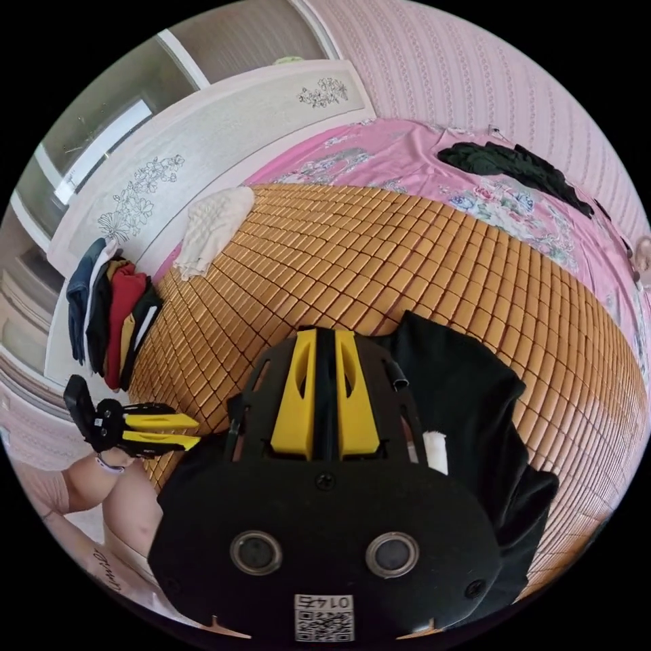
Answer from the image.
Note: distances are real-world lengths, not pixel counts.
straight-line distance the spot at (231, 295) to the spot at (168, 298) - 0.34 m
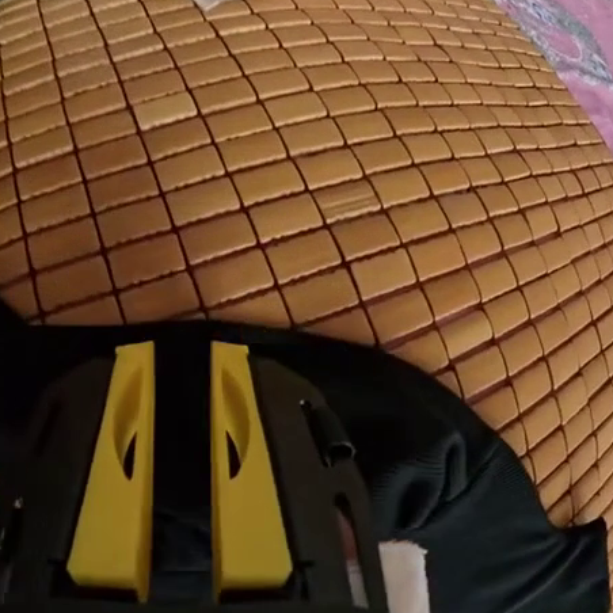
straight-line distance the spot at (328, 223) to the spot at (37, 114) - 0.23 m
